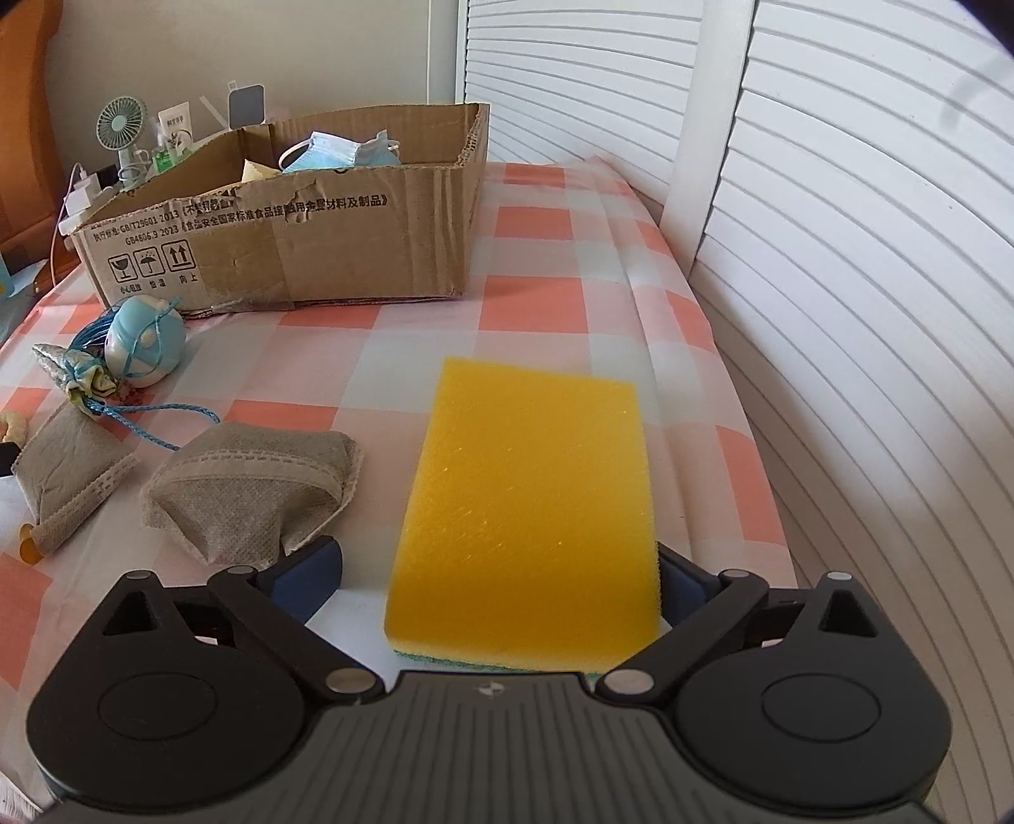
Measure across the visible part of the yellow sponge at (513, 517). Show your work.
Actual size ≈ 6.2 cm
Endpoints: (409, 503), (653, 537)
Size in the image = √((653 − 409)² + (537 − 503)²) = 246 px
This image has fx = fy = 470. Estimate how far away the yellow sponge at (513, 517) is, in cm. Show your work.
Distance = focal length × actual size / size in the image = 470 × 6.2 / 246 = 11.8 cm
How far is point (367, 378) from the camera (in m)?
0.212
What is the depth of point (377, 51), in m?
0.718
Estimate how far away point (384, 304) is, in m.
0.250
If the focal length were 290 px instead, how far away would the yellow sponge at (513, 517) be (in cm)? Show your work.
Distance = focal length × actual size / size in the image = 290 × 6.2 / 246 = 7.3 cm
